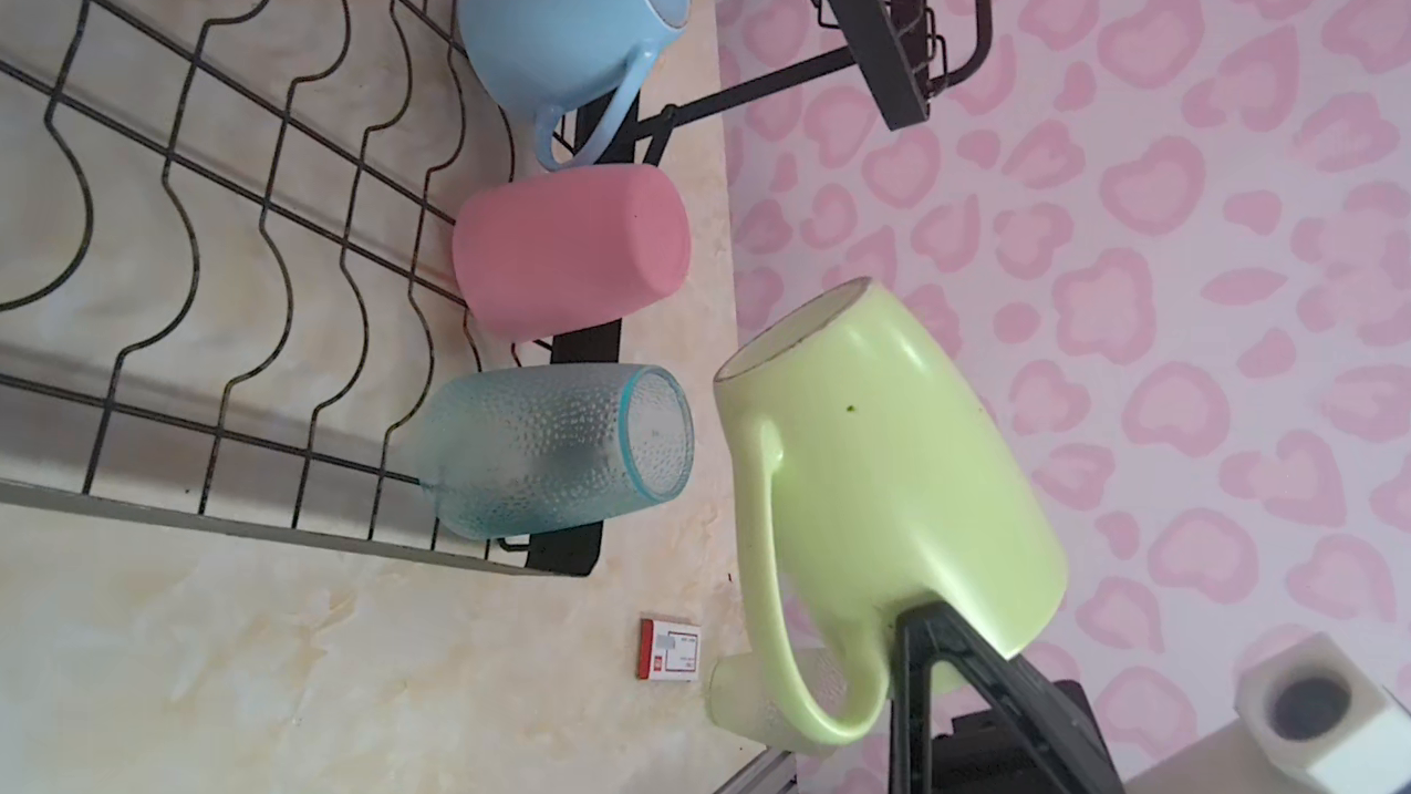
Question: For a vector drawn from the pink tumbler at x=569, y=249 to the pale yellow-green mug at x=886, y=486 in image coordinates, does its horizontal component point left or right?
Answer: right

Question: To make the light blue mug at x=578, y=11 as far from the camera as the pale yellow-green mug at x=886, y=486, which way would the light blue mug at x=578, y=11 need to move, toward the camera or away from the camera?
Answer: toward the camera

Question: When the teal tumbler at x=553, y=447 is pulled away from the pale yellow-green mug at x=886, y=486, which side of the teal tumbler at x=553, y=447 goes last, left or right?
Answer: right

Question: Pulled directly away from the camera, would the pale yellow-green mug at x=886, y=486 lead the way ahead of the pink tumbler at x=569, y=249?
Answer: no

